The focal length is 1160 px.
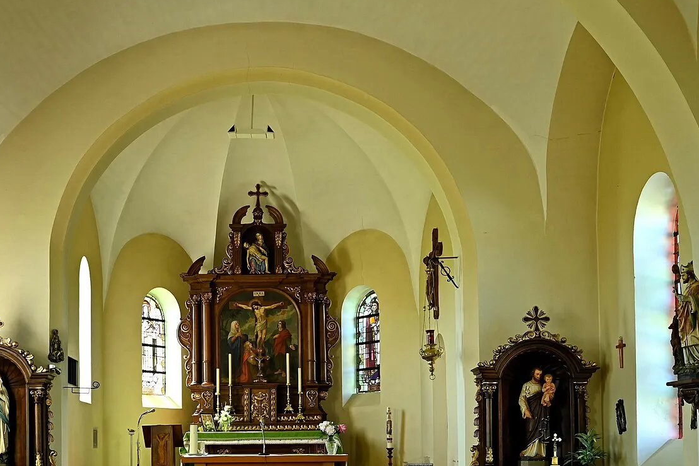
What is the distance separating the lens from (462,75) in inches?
524

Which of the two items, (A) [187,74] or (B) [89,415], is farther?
(B) [89,415]

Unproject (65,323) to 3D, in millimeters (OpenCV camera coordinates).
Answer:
(-3454, 1094, 13813)

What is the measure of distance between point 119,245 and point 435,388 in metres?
5.77

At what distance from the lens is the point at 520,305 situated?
13.0 metres

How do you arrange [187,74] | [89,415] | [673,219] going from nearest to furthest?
[673,219], [187,74], [89,415]

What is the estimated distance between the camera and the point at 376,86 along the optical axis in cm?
1363

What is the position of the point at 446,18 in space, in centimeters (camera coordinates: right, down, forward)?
(103, -230, 1266)

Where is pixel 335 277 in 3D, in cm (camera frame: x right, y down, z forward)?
(-24, 79, 2026)

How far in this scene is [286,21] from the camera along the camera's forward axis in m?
13.7

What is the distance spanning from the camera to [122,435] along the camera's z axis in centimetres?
1895

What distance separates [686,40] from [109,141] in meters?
7.13

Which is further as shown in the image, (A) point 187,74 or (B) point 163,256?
(B) point 163,256

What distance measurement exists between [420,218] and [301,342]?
3.04 metres

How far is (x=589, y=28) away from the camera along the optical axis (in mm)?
9460

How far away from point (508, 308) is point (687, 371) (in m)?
4.50

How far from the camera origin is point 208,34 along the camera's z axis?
45.0ft

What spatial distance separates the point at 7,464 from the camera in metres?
12.2

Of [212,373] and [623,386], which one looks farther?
[212,373]

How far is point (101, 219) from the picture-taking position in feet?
59.8

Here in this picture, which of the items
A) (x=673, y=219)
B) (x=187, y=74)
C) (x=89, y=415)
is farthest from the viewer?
(x=89, y=415)

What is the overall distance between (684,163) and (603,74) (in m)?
3.62

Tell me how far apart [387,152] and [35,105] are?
253 inches
